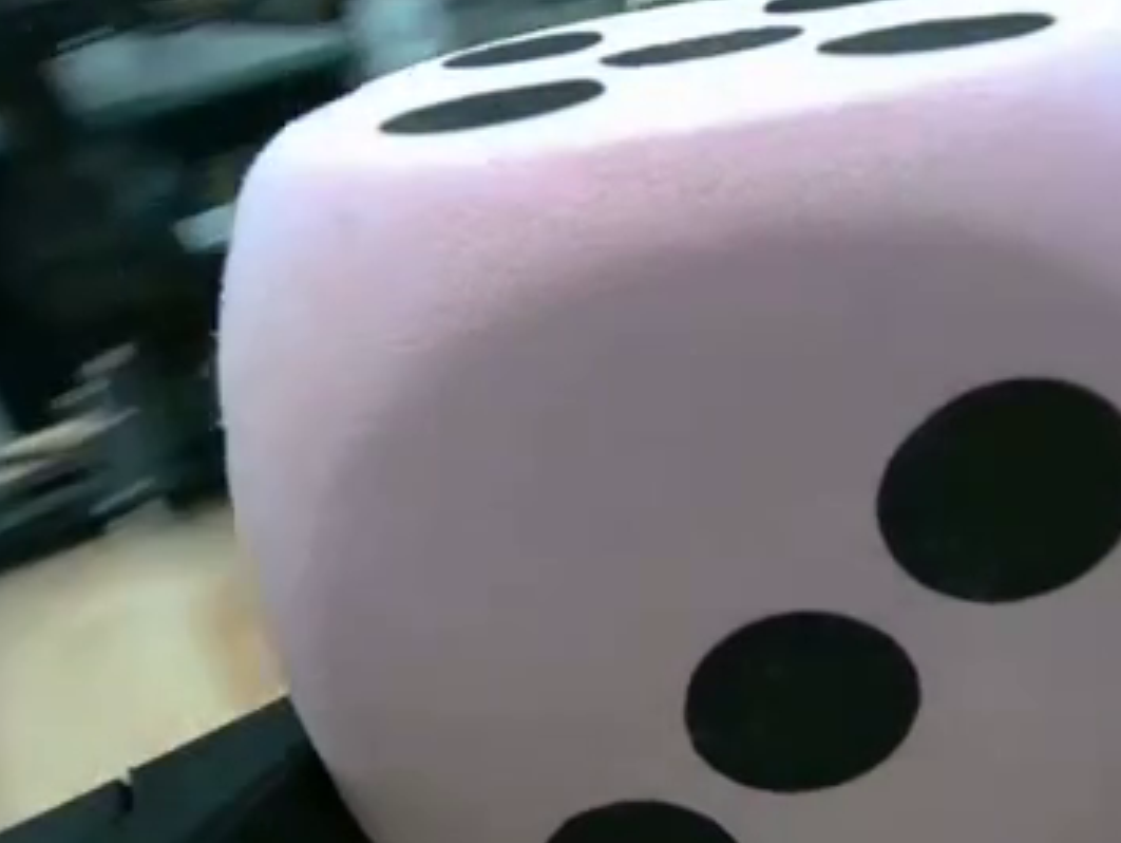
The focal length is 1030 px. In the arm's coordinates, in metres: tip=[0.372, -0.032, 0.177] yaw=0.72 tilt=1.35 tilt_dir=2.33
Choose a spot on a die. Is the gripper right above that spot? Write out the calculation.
Die: pixel (767, 454)
Where the gripper would land: (791, 698)
Offset right in the picture ≈ 0.002 m
Offset up in the picture ≈ -0.026 m, ignoring height (the point only appears above the landing spot because of the viewpoint)
Picture right, in the arm's axes = (cos(yaw), sin(yaw)) = (cos(0.72), sin(0.72)) = (0.752, 0.659)
Picture up, in the arm's axes = (-sin(yaw), cos(yaw)) = (-0.659, 0.752)
Move = offset right * picture right + offset up * picture up = 0.002 * (0.752, 0.659) + (-0.026) * (-0.659, 0.752) = (0.019, -0.018) m
Goal = tip + move = (0.372, -0.032) + (0.019, -0.018) = (0.391, -0.050) m
Length of the move = sqrt(0.019^2 + (-0.018)^2) = 0.026 m
Lined up (within 0.02 m)? 0.026 >= 0.02, so no
